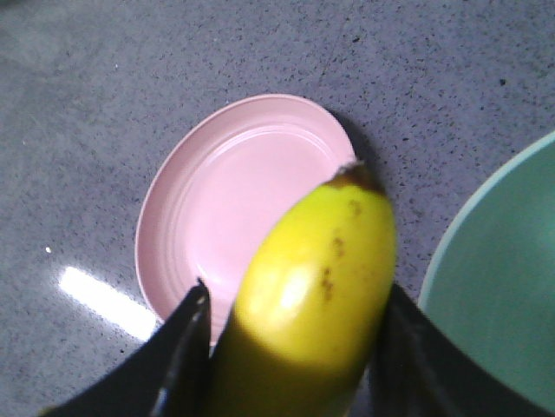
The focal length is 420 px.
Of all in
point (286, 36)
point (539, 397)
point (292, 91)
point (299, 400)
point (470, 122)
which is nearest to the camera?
point (299, 400)

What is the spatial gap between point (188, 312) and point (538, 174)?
14.8 centimetres

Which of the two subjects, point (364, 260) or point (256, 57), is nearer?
point (364, 260)

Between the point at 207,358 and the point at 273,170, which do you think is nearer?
the point at 207,358

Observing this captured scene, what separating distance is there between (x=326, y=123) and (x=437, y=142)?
7.8 cm

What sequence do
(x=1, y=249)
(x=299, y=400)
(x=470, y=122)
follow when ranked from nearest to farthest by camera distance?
1. (x=299, y=400)
2. (x=470, y=122)
3. (x=1, y=249)

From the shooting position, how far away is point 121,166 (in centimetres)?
45.1

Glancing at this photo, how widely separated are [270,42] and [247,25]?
0.048 metres

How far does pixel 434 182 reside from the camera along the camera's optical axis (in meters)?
0.277

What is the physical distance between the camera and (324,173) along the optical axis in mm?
312

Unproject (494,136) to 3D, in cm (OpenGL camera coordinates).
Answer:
(13.5, 4.0, -27.1)

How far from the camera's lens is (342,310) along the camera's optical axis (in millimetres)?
89

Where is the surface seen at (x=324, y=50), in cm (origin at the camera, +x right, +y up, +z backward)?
(3.9, 13.2, -37.9)

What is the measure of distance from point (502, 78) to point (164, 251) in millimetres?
287

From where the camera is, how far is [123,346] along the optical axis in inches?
13.53

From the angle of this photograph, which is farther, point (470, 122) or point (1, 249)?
point (1, 249)

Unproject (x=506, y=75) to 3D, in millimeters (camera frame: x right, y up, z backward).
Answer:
(150, 83, -286)

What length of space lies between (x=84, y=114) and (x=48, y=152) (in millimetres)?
66

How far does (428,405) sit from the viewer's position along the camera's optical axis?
0.220 ft

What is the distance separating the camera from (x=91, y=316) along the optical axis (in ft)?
1.232

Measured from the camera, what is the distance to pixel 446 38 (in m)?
0.322

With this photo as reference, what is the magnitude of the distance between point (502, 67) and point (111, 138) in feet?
1.288

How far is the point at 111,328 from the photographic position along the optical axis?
35.8 centimetres
